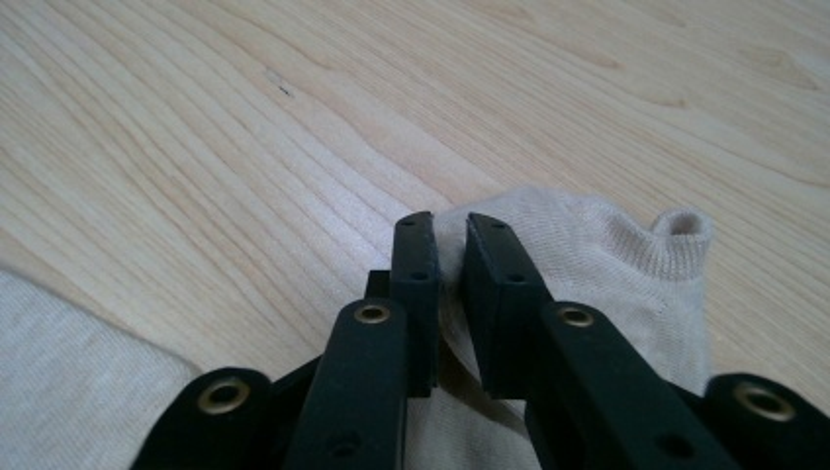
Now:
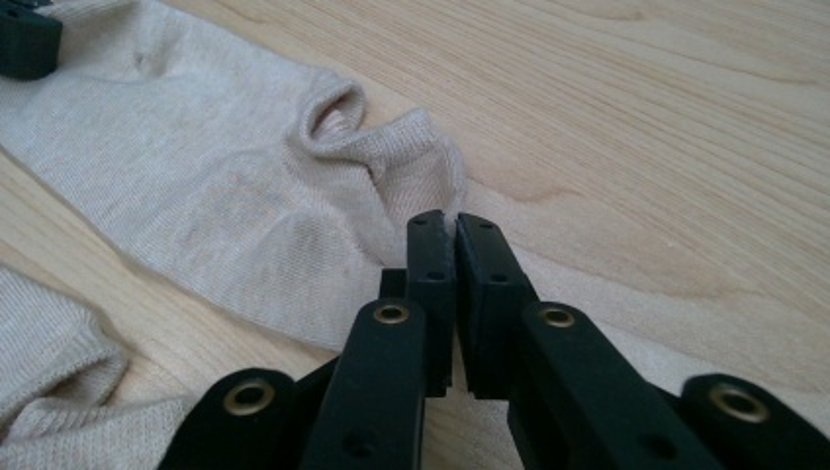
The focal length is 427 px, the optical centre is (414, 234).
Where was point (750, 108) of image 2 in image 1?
[781, 207]
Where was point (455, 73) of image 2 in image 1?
[520, 145]
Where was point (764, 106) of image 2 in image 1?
[793, 206]
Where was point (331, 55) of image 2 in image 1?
[401, 113]
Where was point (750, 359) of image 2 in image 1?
hidden
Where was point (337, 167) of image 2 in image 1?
hidden
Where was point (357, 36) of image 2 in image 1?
[425, 94]
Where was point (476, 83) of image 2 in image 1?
[540, 157]
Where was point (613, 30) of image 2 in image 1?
[660, 115]
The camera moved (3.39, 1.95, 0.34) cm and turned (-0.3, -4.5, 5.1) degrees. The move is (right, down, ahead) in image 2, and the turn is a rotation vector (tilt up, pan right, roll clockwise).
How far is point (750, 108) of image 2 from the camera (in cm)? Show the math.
Same point in image 1: (781, 207)
Lens distortion: small
Without the rotation = (781, 207) rotated by (0.3, 4.5, -5.1) degrees = (839, 166)
Disparity in x = 839 − 750 = 89 px
Pixels from centre = 839 − 414 = 425 px
Depth = (focal length × move right − pixels from centre × move ahead) / disparity = (427 × 3.39 − 425 × 0.34) / 89 = (1447.53 − 144.5) / 89 = 1303.03 / 89 = 14.6 cm
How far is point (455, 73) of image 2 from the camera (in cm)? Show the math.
Same point in image 1: (520, 145)
Lens distortion: small
Without the rotation = (520, 145) rotated by (0.3, 4.5, -5.1) degrees = (548, 130)
Disparity in x = 548 − 455 = 93 px
Pixels from centre = 548 − 414 = 134 px
Depth = (focal length × move right − pixels from centre × move ahead) / disparity = (427 × 3.39 − 134 × 0.34) / 93 = (1447.53 − 45.56) / 93 = 1401.97 / 93 = 15.1 cm
